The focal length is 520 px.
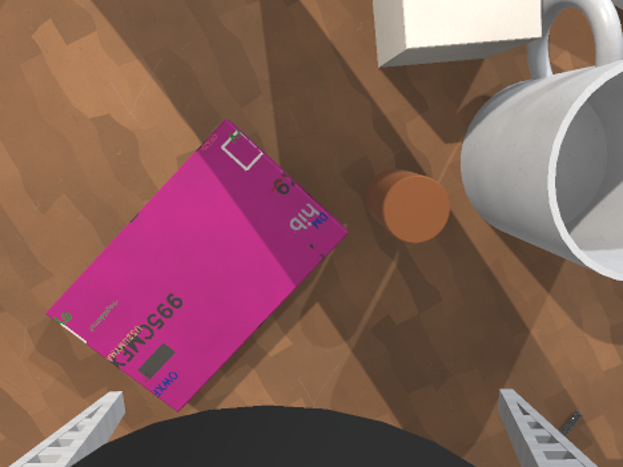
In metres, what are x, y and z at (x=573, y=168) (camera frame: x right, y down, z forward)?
(0.149, -0.037, 0.285)

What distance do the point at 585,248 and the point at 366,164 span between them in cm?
11.9

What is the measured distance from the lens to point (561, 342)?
309 millimetres

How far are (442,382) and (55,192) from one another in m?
0.239

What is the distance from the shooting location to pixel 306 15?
10.44 inches

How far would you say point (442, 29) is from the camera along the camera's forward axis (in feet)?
0.690

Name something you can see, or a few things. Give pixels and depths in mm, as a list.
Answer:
- bolt (570,423): 314 mm
- mug (618,156): 275 mm
- cylinder (408,205): 238 mm
- box (199,268): 264 mm

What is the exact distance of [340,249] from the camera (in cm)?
28.9

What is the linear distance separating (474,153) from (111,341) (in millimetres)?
207

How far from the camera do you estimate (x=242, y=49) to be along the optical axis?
0.875 ft

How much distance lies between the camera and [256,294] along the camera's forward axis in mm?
268

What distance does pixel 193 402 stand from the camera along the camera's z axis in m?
0.301

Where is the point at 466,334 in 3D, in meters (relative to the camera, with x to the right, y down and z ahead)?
(0.093, 0.060, 0.304)

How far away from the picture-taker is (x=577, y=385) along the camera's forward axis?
12.41 inches
